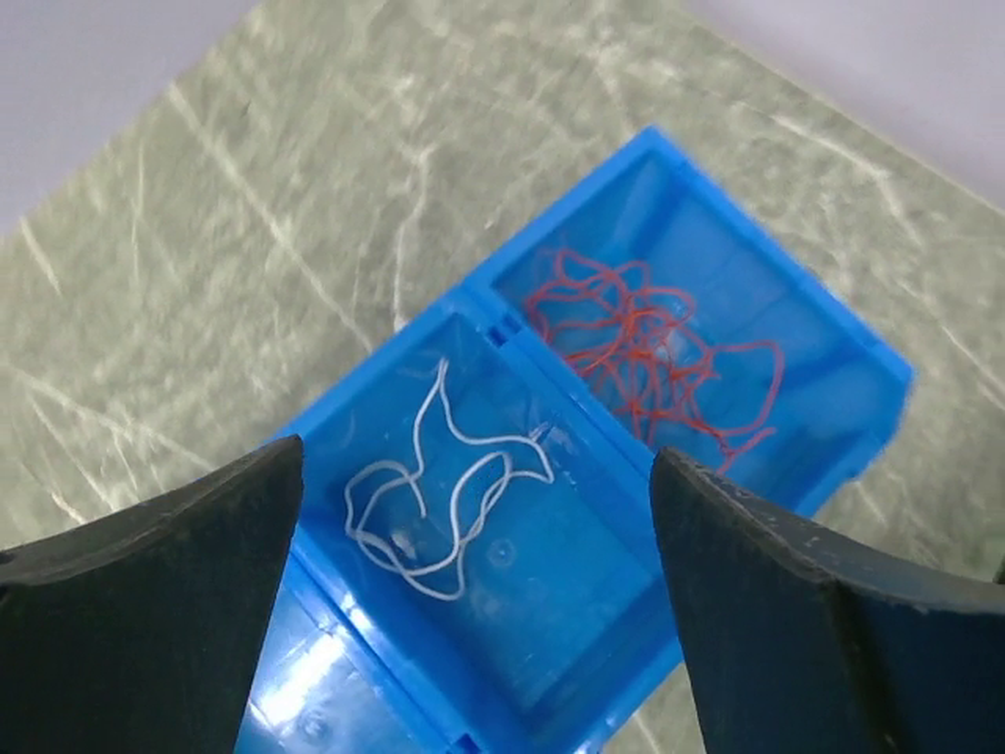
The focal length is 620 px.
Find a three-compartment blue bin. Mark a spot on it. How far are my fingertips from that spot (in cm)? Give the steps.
Where the fingertips would meet: pixel (475, 454), depth ≈ 14.9 cm
Three-compartment blue bin: pixel (556, 640), depth ≈ 39.3 cm
Ahead = object depth - fingertip depth = 39.3 - 14.9 = 24.4 cm
Right of the fingertips ≈ 4.2 cm
Down from the fingertips ≈ 14.8 cm
Straight-line distance = √(ahead² + right² + down²) = √(24.4² + 4.2² + 14.8²) = 28.8 cm
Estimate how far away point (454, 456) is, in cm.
41.7
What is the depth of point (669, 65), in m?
0.507
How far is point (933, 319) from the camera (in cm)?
46.3
